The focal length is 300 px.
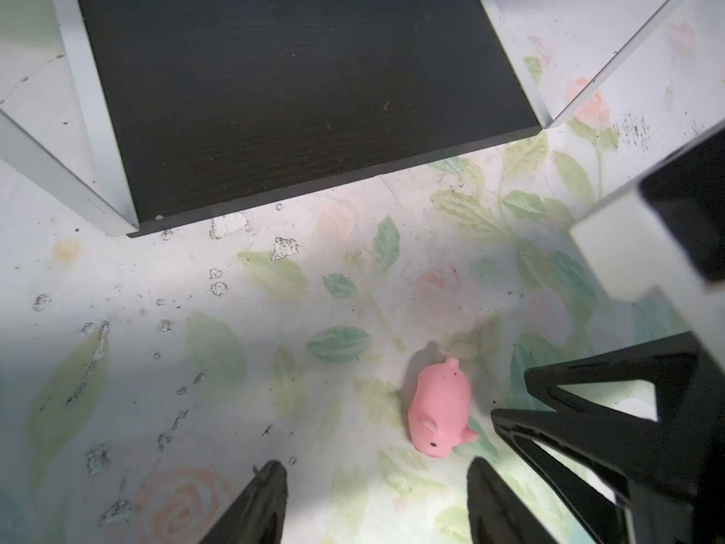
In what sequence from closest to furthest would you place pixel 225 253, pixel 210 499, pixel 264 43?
pixel 210 499
pixel 225 253
pixel 264 43

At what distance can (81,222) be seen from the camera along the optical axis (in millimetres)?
168

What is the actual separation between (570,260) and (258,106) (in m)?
0.234

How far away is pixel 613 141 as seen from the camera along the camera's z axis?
0.847ft

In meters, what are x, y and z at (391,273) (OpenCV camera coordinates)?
(0.018, 0.002, 0.191)

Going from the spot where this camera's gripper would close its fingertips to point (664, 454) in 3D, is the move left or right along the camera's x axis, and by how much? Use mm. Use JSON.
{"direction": "right", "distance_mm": 89}

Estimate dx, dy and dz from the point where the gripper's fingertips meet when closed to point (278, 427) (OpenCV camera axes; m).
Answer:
(-0.048, 0.021, 0.066)

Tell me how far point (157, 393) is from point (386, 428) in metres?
0.119

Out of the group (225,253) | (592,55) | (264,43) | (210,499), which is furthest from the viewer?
(592,55)

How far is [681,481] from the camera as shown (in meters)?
0.080

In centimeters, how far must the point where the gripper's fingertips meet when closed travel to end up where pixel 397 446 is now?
8.4

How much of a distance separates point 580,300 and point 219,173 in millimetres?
251

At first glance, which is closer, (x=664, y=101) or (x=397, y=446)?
(x=397, y=446)

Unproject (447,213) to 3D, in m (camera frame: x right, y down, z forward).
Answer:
(0.059, -0.037, 0.209)

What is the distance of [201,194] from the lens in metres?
0.173

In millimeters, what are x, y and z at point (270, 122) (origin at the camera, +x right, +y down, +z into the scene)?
(-54, -83, 191)

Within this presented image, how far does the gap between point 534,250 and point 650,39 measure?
270 mm

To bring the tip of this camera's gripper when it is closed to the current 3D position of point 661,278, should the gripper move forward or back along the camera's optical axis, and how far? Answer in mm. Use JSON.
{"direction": "back", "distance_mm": 29}

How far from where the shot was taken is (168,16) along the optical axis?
196 mm

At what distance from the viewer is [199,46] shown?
0.640 feet

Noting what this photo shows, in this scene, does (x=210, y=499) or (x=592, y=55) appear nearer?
(x=210, y=499)

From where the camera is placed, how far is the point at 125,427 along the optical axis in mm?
147

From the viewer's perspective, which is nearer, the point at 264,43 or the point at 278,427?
the point at 278,427

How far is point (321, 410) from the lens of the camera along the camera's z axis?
164mm

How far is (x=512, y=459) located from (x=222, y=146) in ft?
0.796

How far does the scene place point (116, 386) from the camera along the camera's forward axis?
15.1 centimetres

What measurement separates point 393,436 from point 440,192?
0.149m
